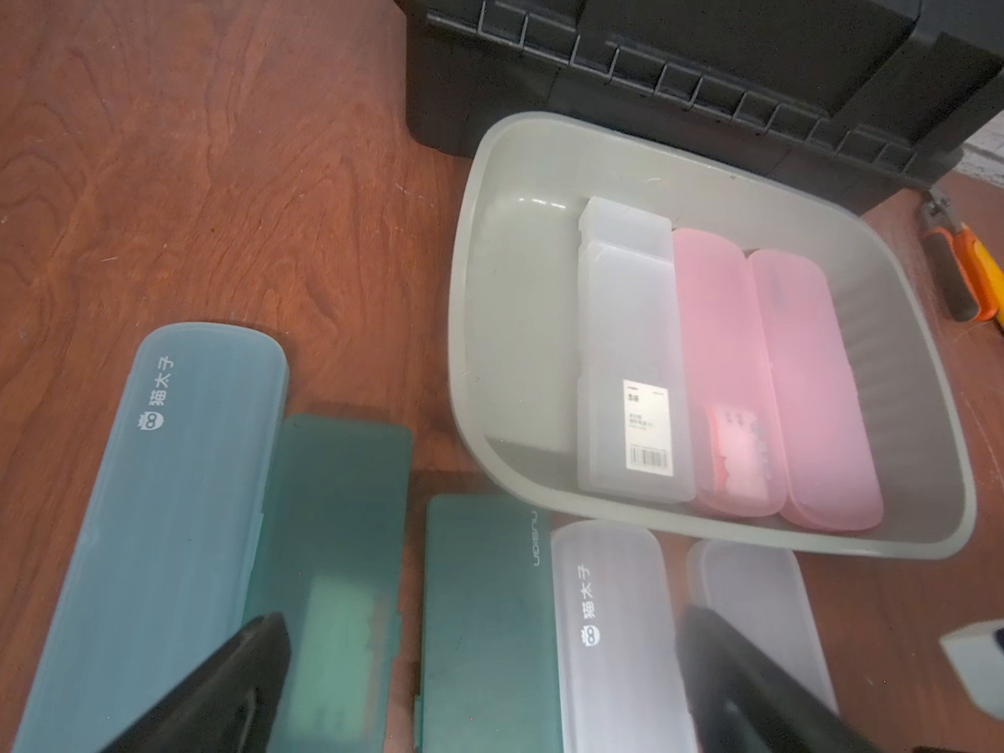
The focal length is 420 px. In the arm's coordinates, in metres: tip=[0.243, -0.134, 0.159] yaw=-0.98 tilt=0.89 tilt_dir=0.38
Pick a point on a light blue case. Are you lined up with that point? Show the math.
Light blue case: pixel (150, 607)
Where the gripper would land, going straight down: (424, 598)
Error right in the image ≈ -0.121 m
Error up in the image ≈ -0.003 m
Image right, in the arm's axes = (cos(yaw), sin(yaw)) = (cos(-0.98), sin(-0.98)) = (0.557, -0.830)
Image up, in the arm's axes = (-sin(yaw), cos(yaw)) = (0.830, 0.557)
Move = error right × image right + error up × image up = -0.121 × (0.557, -0.830) + (-0.003) × (0.830, 0.557) = (-0.070, 0.099) m
Target = tip + move = (0.243, -0.134) + (-0.070, 0.099) = (0.173, -0.035) m
Length of the move = √((-0.070)² + 0.099²) = 0.121 m
Lined up (within 0.02 m)? 0.121 ≥ 0.02, so no
